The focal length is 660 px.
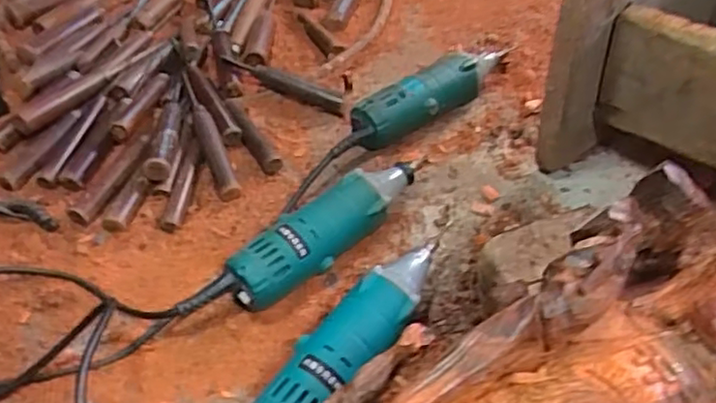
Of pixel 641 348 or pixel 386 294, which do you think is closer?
pixel 641 348

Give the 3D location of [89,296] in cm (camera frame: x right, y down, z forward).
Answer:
(-22.5, 8.0, 55.3)

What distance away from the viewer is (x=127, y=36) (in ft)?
2.654

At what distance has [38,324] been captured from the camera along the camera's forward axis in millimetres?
541

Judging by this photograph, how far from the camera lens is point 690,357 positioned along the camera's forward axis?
0.318 metres

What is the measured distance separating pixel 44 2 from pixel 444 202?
59.9 centimetres

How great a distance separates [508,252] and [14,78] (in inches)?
24.17

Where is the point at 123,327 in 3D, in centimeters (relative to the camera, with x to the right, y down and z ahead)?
(-18.9, 10.2, 53.1)

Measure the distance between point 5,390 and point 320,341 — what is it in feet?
0.807

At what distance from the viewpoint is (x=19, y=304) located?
21.83 inches

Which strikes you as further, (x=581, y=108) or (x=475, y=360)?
(x=581, y=108)

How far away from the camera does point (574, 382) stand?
0.966 feet

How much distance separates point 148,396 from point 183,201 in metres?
0.192

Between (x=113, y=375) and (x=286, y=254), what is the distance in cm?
16.0

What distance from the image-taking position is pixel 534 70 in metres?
0.775

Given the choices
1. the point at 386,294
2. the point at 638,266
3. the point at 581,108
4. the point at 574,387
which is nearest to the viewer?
the point at 574,387

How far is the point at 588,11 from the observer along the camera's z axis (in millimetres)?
511

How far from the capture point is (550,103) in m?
0.570

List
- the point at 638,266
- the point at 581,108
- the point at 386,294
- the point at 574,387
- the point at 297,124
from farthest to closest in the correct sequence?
1. the point at 297,124
2. the point at 581,108
3. the point at 386,294
4. the point at 638,266
5. the point at 574,387

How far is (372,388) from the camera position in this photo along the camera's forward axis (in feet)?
1.131

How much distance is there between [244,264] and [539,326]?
0.267 m

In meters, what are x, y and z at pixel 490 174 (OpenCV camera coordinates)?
(0.131, -0.026, 0.653)

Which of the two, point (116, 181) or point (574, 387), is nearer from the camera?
point (574, 387)
